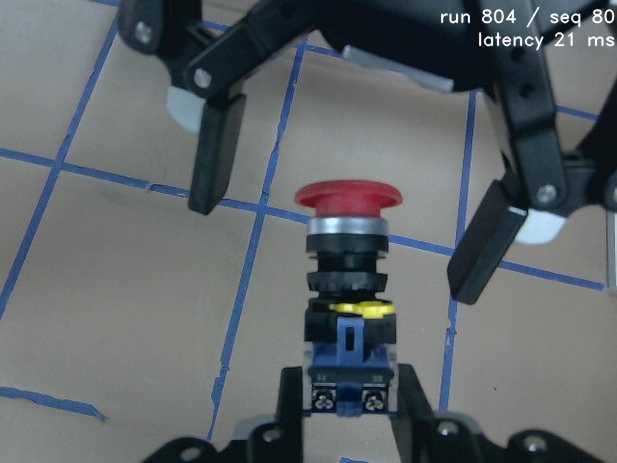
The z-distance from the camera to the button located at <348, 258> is 153 millimeters.
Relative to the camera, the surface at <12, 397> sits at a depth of 435 millimeters.
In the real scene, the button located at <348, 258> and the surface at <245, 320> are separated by 343 millimeters, point to point.
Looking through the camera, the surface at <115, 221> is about 485 millimeters away.
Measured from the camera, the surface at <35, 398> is 437 millimeters away.
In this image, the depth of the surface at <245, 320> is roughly 475 millimeters.
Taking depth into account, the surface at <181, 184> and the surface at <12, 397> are 266 millimeters apart.
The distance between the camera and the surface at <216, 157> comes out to 152 millimeters.
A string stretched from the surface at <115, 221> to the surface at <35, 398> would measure 189 millimeters.
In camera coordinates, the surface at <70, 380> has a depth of 443 millimeters.
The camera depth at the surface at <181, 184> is 503 millimeters.
